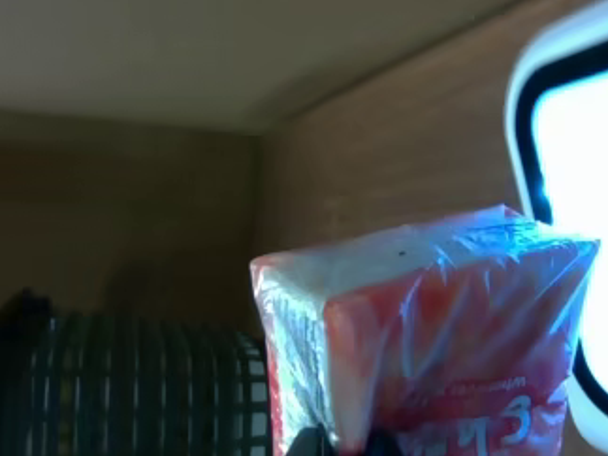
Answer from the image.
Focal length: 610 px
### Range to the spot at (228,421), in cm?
53.8 centimetres.

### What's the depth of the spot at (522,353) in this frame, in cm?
9.0 centimetres.

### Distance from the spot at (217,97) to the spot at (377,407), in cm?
56.6 centimetres.

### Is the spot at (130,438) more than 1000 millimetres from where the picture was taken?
No.

